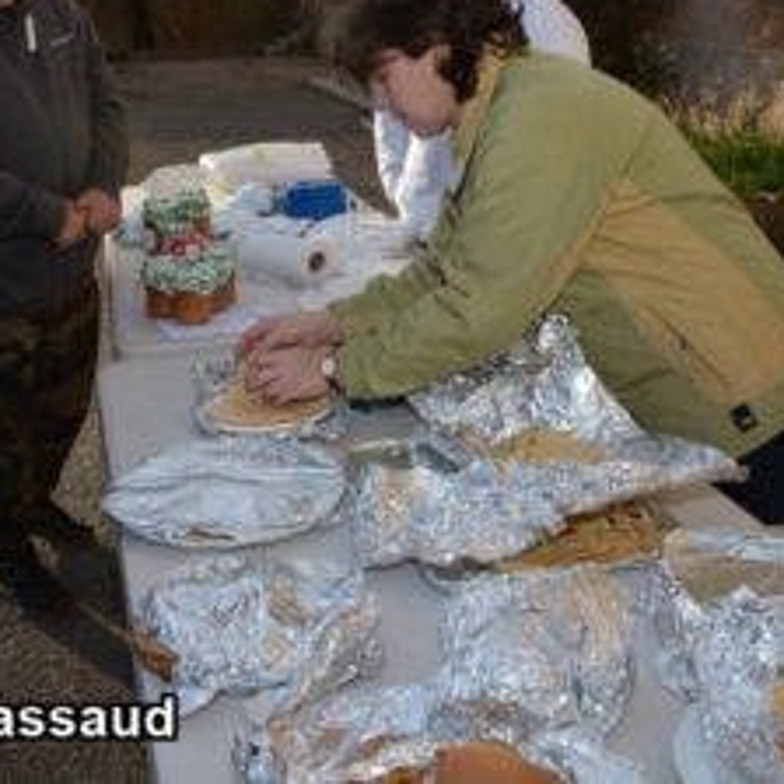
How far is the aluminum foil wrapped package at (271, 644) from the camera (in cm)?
149.7
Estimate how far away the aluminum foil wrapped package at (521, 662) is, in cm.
141.9
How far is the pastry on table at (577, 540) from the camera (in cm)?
172.2
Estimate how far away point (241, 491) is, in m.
1.921
